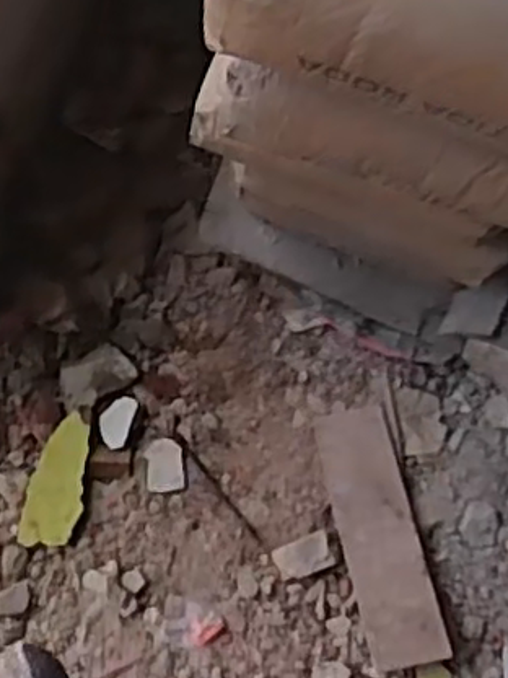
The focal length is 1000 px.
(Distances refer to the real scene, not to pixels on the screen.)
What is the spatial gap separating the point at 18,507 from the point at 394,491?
505mm

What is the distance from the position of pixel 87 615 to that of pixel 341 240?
601mm

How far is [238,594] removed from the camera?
1329mm

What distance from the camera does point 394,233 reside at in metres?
1.267

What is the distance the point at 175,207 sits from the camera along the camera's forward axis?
59.04 inches

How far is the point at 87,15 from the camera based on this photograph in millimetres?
1528

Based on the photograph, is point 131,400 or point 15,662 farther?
point 131,400

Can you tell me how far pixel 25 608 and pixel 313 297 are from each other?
0.575m

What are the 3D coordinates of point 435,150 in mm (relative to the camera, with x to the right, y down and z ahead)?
(173, -181, 972)

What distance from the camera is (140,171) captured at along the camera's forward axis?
4.991 ft

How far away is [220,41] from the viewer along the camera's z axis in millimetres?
880

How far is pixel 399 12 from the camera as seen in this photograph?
2.627 feet

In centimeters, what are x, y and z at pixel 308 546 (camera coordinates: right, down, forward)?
(7.2, 27.6, 135.0)

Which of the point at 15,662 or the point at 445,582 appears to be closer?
the point at 15,662

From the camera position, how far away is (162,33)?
1513 mm

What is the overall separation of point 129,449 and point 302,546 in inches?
10.51

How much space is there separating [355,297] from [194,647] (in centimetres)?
51.9

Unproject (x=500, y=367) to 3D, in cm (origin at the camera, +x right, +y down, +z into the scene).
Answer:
(33.5, 3.8, 139.4)

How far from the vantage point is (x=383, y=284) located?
1413 mm

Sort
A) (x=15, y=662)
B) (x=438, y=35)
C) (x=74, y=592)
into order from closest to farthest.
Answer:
(x=15, y=662) → (x=438, y=35) → (x=74, y=592)

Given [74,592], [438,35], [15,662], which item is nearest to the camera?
[15,662]

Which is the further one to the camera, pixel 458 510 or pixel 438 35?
pixel 458 510
